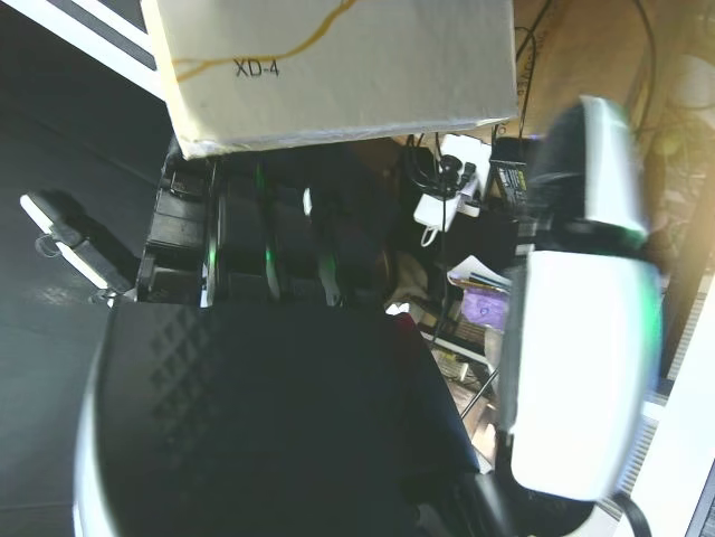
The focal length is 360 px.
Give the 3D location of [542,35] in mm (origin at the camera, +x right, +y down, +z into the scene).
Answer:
(241, -333, 446)

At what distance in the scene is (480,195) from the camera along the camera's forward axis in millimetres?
583

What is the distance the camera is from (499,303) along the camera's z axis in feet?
2.625

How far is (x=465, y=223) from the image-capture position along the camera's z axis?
0.694 metres

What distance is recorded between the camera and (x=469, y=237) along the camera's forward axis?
699 mm

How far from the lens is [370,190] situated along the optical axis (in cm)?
74.3

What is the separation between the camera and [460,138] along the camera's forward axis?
50.5 cm

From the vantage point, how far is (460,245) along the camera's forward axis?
723 mm

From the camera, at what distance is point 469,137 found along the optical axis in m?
0.496

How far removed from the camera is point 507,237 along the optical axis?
636mm
